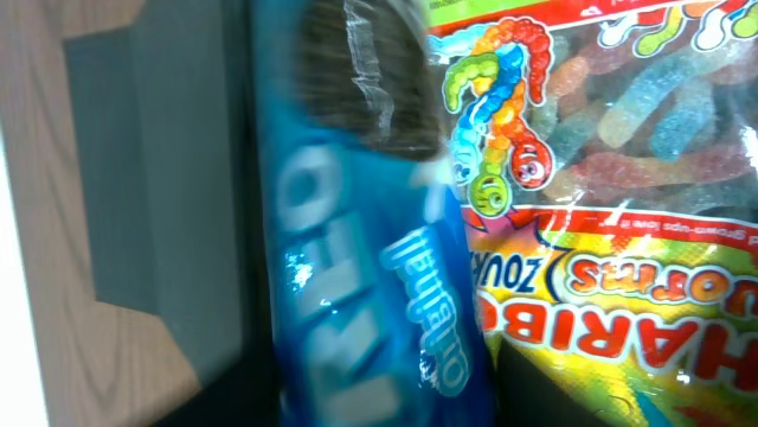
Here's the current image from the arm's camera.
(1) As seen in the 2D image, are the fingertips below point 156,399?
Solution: No.
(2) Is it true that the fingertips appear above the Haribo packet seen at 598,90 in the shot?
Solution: No.
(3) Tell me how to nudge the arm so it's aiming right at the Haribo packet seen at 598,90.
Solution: 76 mm to the right; 53 mm up.
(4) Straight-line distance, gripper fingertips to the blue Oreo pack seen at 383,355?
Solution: Around 25 mm.
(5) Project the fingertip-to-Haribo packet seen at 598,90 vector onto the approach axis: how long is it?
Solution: Around 66 mm.
